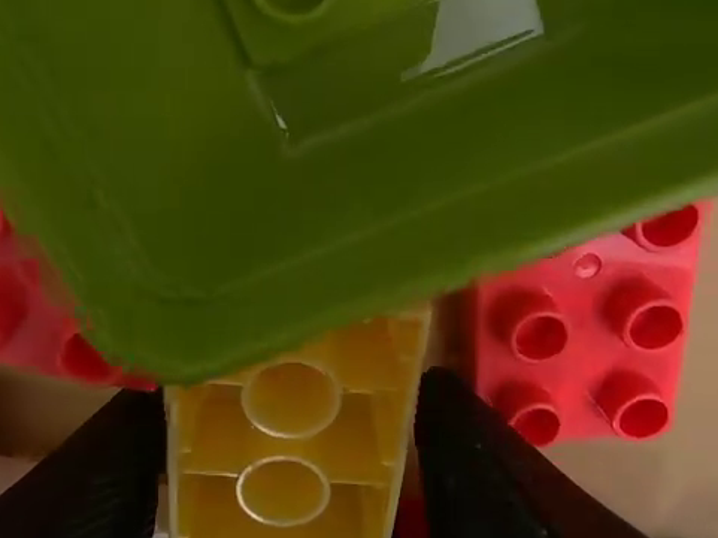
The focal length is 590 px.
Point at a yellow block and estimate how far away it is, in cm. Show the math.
Pixel: (288, 447)
Edge pixels: (169, 425), (409, 425)
Size in the image = 409 - 169 = 240 px
True size ~ 3.0 cm
Distance = focal length * true size / size in the image = 590 * 3.0 / 240 = 7.4 cm
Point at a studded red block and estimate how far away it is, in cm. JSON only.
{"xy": [584, 344], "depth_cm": 8.6}
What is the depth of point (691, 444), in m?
0.108
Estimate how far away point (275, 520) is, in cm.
7.6
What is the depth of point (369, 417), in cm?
7.5
